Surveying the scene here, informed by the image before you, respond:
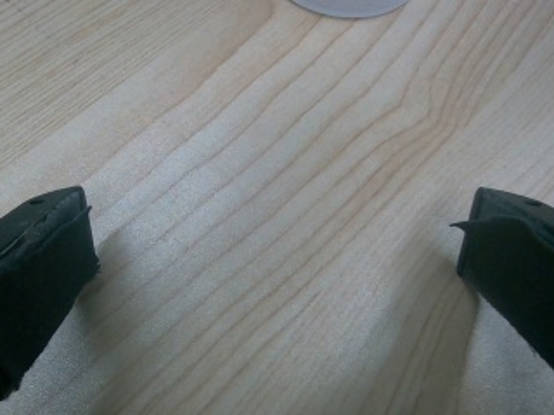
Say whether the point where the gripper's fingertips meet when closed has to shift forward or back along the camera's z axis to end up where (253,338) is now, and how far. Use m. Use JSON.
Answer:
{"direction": "back", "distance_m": 0.022}

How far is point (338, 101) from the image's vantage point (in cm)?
11.8

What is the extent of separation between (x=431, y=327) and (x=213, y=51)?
0.103 meters

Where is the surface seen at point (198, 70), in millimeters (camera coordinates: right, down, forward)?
(-25, -44, 119)

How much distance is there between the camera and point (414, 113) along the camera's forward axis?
118mm

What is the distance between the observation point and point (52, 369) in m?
0.084

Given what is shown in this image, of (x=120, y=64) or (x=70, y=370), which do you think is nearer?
(x=70, y=370)

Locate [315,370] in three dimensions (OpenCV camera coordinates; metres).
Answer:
(0.009, 0.038, 0.088)

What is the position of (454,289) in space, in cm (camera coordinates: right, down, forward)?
(4.4, 2.1, 9.8)

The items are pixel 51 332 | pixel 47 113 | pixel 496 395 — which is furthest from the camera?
pixel 47 113

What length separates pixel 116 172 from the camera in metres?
0.104

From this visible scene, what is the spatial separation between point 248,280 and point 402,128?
0.212ft

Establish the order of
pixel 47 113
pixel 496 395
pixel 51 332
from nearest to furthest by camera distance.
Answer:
pixel 51 332 < pixel 496 395 < pixel 47 113

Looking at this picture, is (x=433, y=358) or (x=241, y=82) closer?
(x=433, y=358)

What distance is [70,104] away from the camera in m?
0.111

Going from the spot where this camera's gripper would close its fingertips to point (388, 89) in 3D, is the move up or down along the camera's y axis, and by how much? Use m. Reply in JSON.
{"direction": "up", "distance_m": 0.039}

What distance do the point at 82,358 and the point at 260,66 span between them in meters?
0.098

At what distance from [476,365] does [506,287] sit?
0.080ft

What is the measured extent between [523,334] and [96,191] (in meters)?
0.106

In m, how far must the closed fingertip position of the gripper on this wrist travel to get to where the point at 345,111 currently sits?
0.037

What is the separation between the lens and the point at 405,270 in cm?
9.9

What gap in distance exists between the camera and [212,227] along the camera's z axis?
10.0 cm

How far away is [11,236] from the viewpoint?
0.059 m

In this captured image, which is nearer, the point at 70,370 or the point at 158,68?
the point at 70,370

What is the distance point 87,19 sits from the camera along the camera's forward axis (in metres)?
0.124

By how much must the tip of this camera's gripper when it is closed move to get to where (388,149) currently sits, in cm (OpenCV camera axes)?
(3.1, -1.9, 0.0)
